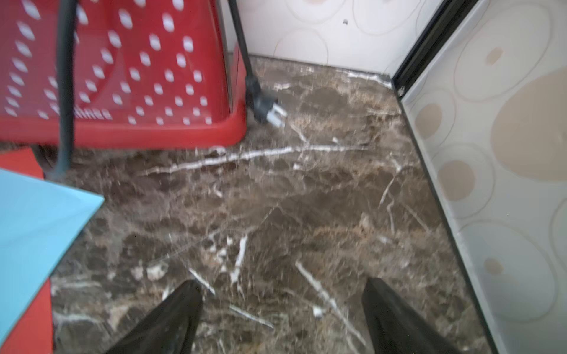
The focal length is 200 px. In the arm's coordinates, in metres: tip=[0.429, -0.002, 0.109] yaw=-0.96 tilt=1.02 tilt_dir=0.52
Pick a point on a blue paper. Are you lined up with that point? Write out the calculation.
Blue paper: at (46, 211)
Going straight down, the gripper lands at: (266, 297)
Offset right in the image ~ -0.208 m
Offset up in the image ~ 0.061 m
Image right, in the arm's axes = (cos(yaw), sin(yaw)) = (cos(-0.96), sin(-0.96)) = (0.574, -0.819)
Image up, in the arm's axes = (-sin(yaw), cos(yaw)) = (0.819, 0.574)
Move = offset right * image right + offset up * image up = -0.208 * (0.574, -0.819) + 0.061 * (0.819, 0.574) = (-0.069, 0.205) m
Goal = tip + move = (0.429, -0.002) + (-0.069, 0.205) = (0.360, 0.203) m
Length of the move = sqrt((-0.069)**2 + 0.205**2) = 0.216 m
Lined up (within 0.02 m)? 0.216 >= 0.02, so no
